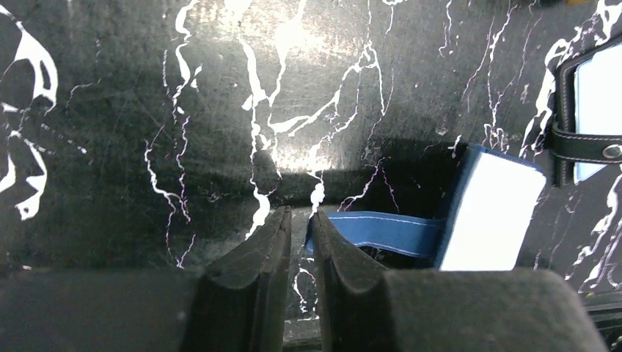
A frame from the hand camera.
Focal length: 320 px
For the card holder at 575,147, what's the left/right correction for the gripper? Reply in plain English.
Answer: Should be 193 mm to the right.
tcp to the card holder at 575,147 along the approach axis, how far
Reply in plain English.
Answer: 77 mm more.
